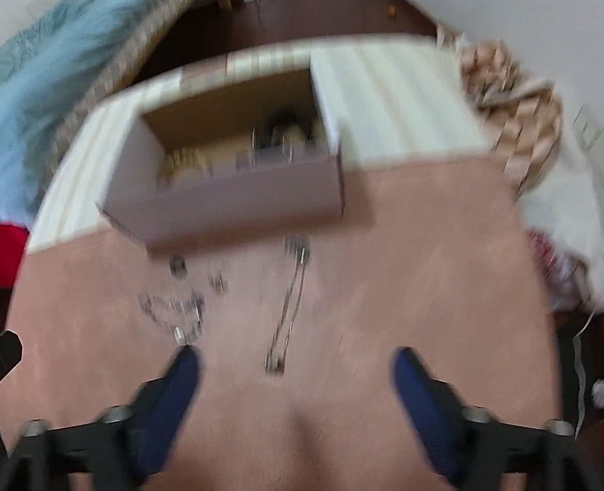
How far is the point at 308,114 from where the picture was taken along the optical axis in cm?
28.7

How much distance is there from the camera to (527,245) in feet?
0.67

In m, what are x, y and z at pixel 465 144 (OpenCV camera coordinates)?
(0.155, -0.098, 0.257)

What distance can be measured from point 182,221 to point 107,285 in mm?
106

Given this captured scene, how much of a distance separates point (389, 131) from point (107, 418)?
0.976 feet

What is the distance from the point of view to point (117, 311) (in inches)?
9.26

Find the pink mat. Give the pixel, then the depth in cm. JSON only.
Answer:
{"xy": [400, 279], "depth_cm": 20.9}

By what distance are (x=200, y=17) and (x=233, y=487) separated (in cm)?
255.0

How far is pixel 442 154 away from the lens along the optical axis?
0.26 m

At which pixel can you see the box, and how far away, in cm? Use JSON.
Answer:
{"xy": [238, 198], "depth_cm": 21.5}

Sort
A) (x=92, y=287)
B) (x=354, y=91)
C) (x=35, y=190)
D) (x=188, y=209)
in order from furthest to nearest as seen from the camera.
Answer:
(x=35, y=190) > (x=354, y=91) > (x=92, y=287) > (x=188, y=209)

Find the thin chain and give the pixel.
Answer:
[291,300]

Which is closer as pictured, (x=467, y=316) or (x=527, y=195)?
(x=467, y=316)

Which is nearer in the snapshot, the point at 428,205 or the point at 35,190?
the point at 428,205

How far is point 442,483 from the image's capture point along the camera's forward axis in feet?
0.46

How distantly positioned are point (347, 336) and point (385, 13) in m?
1.83

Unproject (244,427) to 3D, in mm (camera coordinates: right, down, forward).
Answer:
(-38, 119, 178)

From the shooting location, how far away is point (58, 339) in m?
0.23

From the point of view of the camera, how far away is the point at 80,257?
10.75 inches

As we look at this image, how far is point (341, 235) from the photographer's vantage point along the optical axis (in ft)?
0.76
